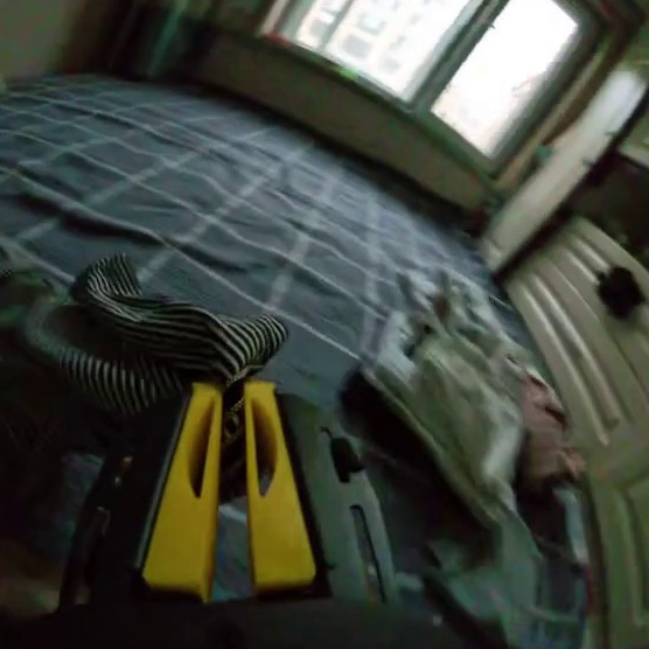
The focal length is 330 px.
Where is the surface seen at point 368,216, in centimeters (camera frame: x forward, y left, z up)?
(167.1, -23.5, 54.9)

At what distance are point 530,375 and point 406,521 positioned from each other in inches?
31.91

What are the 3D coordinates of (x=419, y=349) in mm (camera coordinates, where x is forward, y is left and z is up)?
(743, -217, -51)

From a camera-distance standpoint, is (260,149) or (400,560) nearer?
(400,560)

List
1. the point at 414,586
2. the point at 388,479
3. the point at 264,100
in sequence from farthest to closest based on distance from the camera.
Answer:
the point at 264,100, the point at 388,479, the point at 414,586

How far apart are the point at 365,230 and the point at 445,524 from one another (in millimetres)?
1230

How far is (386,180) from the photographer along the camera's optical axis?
266.1 centimetres

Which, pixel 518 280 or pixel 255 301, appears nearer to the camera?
pixel 255 301

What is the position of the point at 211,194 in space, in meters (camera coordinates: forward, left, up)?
(1.001, 0.344, 0.437)

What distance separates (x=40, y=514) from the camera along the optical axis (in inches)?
9.38

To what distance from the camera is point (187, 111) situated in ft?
5.231

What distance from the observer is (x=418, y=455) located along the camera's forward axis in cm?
67.5

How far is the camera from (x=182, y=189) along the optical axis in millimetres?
928

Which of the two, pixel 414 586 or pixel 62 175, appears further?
pixel 62 175

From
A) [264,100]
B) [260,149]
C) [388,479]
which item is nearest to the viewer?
[388,479]

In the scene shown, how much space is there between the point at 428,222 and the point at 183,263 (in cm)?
205.2

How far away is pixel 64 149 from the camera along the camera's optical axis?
776 millimetres

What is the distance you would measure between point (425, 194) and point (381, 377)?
2523mm

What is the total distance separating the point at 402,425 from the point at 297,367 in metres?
0.255

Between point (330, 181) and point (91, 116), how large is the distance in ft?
4.086

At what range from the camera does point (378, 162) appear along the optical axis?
2639 mm

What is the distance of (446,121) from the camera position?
8.376ft

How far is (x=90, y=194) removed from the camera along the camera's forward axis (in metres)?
0.688
